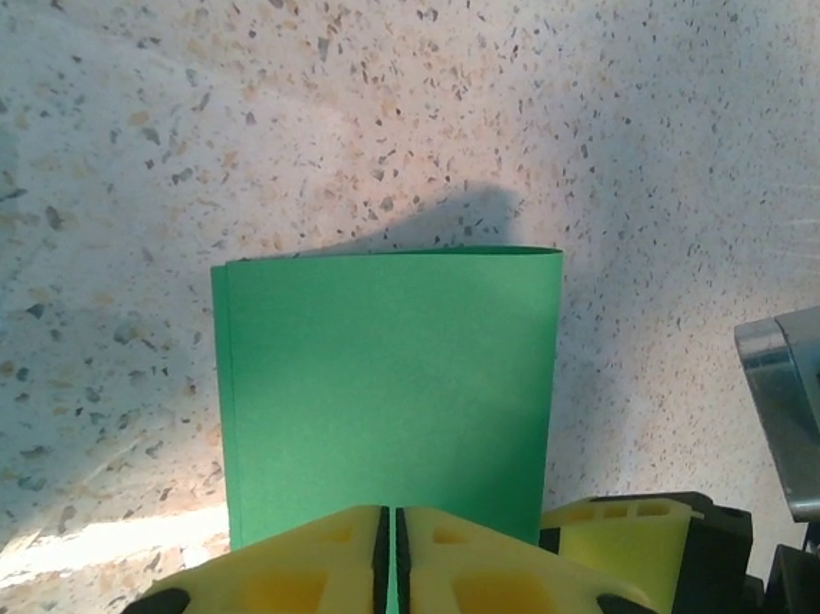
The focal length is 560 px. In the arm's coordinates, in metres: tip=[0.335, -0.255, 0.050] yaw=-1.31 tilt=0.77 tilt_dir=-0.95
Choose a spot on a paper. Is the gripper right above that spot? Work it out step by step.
Paper: at (386, 386)
Where the gripper would land: (286, 463)
Gap right in the picture ≈ 0.022 m
Gap up in the picture ≈ 0.014 m
Picture right, in the arm's axes = (cos(yaw), sin(yaw)) = (cos(-1.31), sin(-1.31)) = (0.258, -0.966)
Picture up, in the arm's axes = (-sin(yaw), cos(yaw)) = (0.966, 0.258)
Move = gap right × picture right + gap up × picture up = 0.022 × (0.258, -0.966) + 0.014 × (0.966, 0.258) = (0.019, -0.018) m
Goal = tip + move = (0.335, -0.255) + (0.019, -0.018) = (0.354, -0.273) m
Length of the move = √(0.019² + (-0.018)²) = 0.026 m
Lined up (within 0.02 m)? 0.026 ≥ 0.02, so no
